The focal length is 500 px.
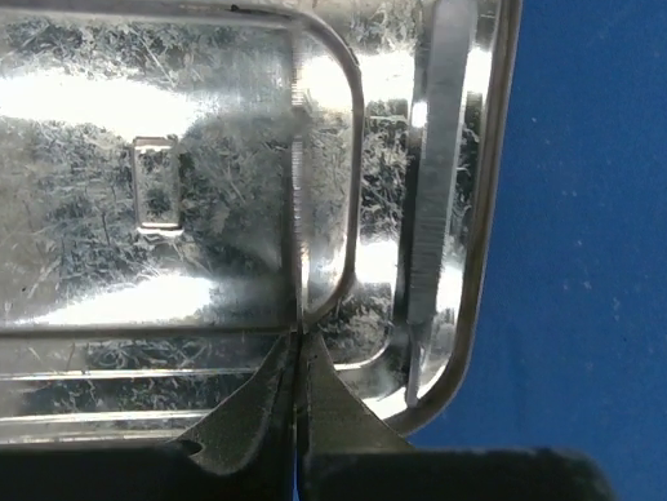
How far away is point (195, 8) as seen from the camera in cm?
12.8

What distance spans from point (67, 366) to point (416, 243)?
112mm

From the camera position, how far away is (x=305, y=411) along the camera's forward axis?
0.087 metres

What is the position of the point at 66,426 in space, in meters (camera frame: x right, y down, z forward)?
(-0.084, 0.055, 0.155)

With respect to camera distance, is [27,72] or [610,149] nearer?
[27,72]

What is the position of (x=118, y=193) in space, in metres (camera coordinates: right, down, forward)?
(-0.059, -0.016, 0.137)

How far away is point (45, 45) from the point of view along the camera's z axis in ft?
0.412

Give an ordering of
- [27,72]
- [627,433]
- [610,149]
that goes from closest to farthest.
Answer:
[27,72], [610,149], [627,433]

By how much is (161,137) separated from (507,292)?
115 millimetres

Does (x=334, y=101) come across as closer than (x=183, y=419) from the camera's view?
Yes

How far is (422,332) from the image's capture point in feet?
0.523

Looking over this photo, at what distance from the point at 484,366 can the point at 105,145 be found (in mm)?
136

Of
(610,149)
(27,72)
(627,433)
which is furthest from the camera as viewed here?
(627,433)

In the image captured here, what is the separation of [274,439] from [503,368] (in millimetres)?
119

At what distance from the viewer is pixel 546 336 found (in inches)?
6.70

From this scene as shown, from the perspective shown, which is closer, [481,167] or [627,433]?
[481,167]

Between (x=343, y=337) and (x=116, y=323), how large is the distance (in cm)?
6.9

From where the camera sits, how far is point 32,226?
5.40 inches

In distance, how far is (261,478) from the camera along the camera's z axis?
0.174ft

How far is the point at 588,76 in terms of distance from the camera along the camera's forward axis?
14.5cm

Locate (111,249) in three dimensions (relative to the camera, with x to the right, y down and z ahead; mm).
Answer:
(-63, 0, 141)

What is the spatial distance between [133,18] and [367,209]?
7.9 centimetres

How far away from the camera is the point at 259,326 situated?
15.5 cm
